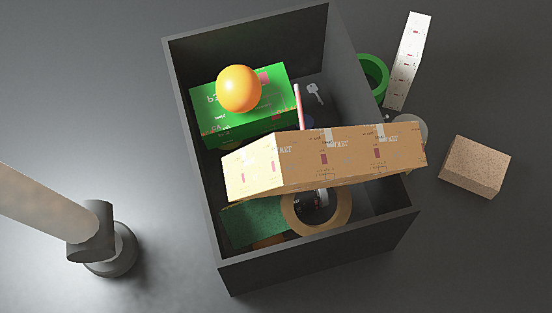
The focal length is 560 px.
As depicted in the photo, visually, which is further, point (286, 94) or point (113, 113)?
point (113, 113)

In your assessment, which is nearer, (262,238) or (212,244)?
(212,244)

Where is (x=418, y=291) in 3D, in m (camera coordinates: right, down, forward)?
(0.247, 0.233, 0.963)

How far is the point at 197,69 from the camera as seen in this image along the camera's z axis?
1.015 meters

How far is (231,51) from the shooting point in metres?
0.994

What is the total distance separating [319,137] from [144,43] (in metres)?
0.643

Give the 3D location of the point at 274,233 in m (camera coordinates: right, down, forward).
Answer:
(-0.003, 0.126, 0.905)

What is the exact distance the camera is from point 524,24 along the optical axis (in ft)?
3.911

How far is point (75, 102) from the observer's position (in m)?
1.127

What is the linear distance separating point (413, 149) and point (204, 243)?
43.6 cm

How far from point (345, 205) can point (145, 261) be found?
14.78 inches

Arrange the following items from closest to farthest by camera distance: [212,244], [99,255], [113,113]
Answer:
[212,244], [99,255], [113,113]

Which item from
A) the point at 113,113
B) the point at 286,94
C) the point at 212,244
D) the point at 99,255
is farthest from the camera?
the point at 113,113

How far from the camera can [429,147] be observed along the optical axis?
42.37 inches

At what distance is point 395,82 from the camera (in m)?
1.024

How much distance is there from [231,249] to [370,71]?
457 millimetres

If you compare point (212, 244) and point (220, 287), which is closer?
point (212, 244)

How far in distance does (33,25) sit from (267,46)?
0.554 meters

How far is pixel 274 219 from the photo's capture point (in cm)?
90.3

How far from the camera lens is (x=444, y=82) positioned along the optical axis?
1135 mm

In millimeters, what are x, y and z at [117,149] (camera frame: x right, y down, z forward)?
(-309, -15, 1083)

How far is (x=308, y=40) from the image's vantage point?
3.389ft

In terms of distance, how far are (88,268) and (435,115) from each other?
0.712 meters
